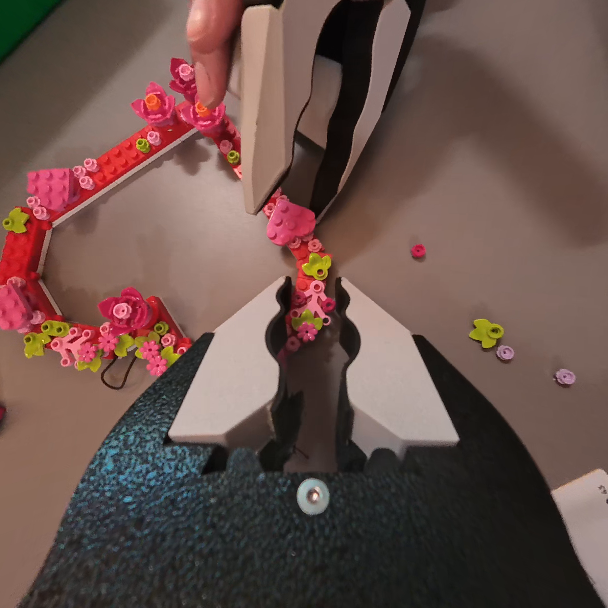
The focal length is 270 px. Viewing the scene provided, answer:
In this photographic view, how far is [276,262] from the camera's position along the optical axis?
0.531ft

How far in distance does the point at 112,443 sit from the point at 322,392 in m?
0.10

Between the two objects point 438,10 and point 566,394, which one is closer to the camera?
point 566,394

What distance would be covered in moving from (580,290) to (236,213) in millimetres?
199

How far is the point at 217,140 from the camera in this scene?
167 millimetres

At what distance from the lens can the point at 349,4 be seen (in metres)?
0.12

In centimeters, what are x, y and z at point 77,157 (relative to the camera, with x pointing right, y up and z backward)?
(-14.6, 9.5, -18.1)

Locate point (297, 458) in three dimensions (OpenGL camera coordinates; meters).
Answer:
(-0.003, -0.083, -0.146)

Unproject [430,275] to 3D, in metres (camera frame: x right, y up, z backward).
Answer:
(0.073, 0.016, -0.153)

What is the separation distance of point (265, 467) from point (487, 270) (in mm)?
163

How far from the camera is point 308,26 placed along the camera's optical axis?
0.09m

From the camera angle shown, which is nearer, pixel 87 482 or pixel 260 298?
pixel 87 482

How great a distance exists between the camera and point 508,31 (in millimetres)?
169

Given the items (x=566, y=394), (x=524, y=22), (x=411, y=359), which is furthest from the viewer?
(x=524, y=22)

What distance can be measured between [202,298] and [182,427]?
107 millimetres

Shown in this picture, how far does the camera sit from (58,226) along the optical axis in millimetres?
176

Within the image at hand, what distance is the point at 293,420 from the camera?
149 mm

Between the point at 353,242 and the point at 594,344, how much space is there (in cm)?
14.0

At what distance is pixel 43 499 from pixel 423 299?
0.24 m

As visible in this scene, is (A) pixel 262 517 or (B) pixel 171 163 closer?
(A) pixel 262 517

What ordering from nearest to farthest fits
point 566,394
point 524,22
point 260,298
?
point 260,298 < point 566,394 < point 524,22

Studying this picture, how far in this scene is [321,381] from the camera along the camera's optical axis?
0.15 meters

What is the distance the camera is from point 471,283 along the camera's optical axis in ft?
0.49
